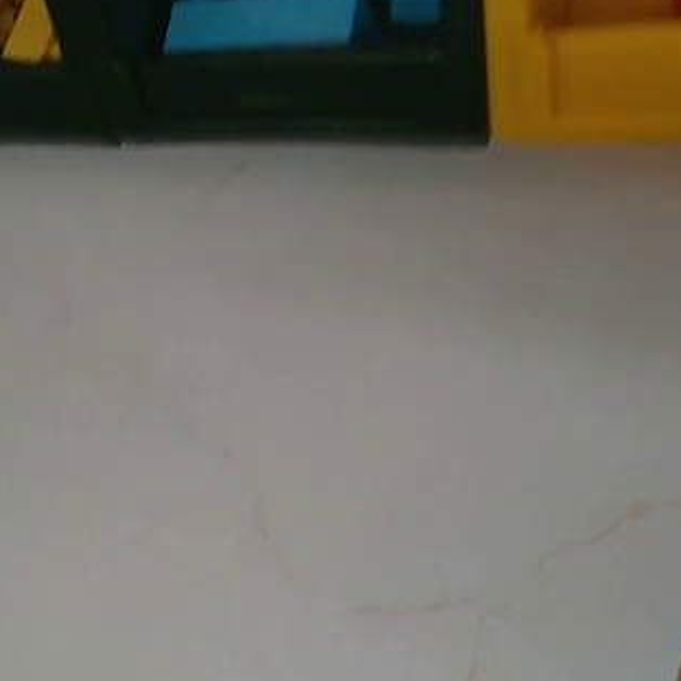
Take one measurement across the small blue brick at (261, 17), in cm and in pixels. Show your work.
True size ≈ 6.4 cm
Endpoints: (172, 22), (371, 11)
Size in the image = √((371 − 172)² + (22 − 11)²) = 199 px
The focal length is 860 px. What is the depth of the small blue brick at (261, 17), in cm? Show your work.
Distance = focal length × true size / size in the image = 860 × 6.4 / 199 = 27.7 cm
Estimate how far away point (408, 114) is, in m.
0.234
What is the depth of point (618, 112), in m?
0.209
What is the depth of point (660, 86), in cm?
20.1
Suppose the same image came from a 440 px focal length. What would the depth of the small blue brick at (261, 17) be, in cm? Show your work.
Distance = focal length × true size / size in the image = 440 × 6.4 / 199 = 14.2 cm
